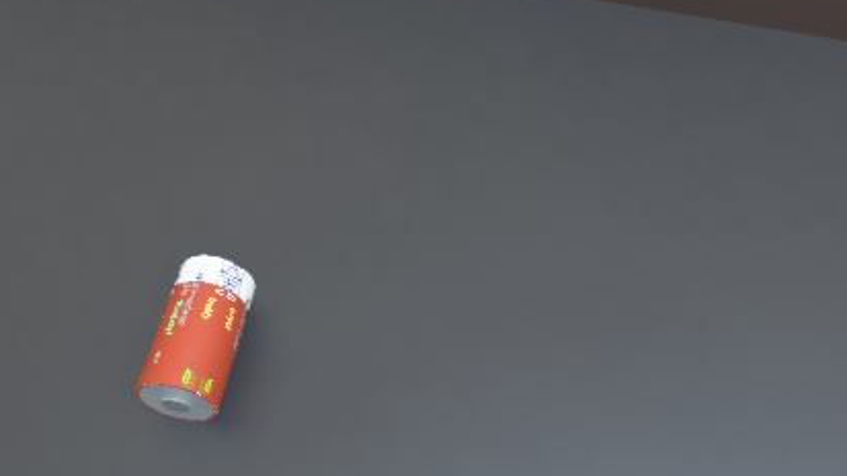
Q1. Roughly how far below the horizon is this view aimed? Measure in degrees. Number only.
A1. 51

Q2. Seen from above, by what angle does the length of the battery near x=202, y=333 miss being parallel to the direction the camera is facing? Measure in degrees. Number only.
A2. 12

